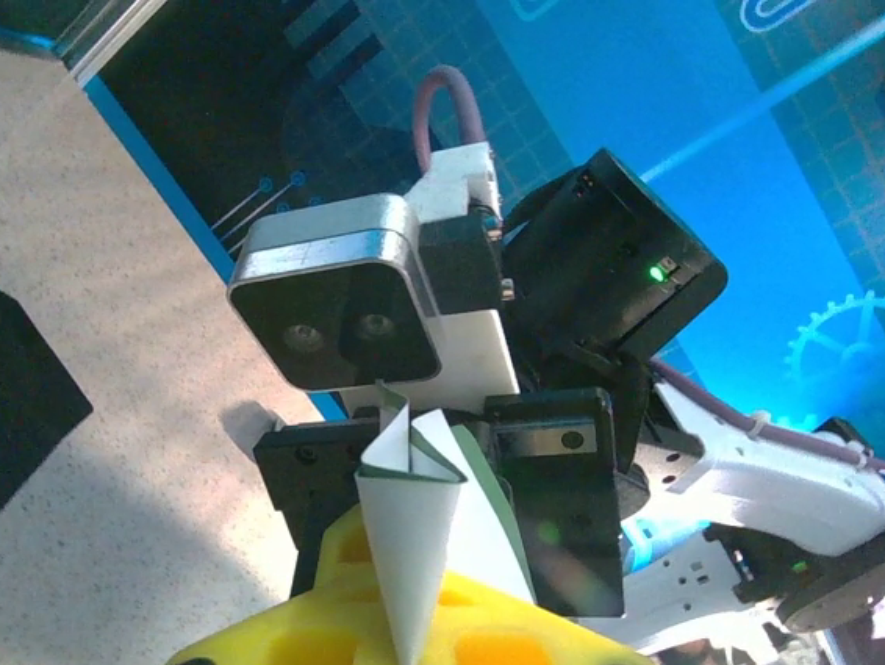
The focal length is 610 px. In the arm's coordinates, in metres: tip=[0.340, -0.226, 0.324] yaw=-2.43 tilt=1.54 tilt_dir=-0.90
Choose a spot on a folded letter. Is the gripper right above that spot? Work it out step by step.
Folded letter: at (422, 524)
Where the gripper would land: below the image
Error right in the image ≈ -0.023 m
Error up in the image ≈ -0.014 m (measured in the arm's xy plane; from this camera angle, the point appears above the landing spot)
Image right, in the arm's axes = (cos(yaw), sin(yaw)) = (cos(-2.43), sin(-2.43)) = (-0.757, -0.653)
Image up, in the arm's axes = (-sin(yaw), cos(yaw)) = (0.653, -0.757)
Move = error right × image right + error up × image up = -0.023 × (-0.757, -0.653) + (-0.014) × (0.653, -0.757) = (0.008, 0.026) m
New position = tip + move = (0.340, -0.226) + (0.008, 0.026) = (0.348, -0.200) m
Distance to move = √(0.008² + 0.026²) = 0.027 m
Lined up (within 0.02 m)? 0.027 ≥ 0.02, so no
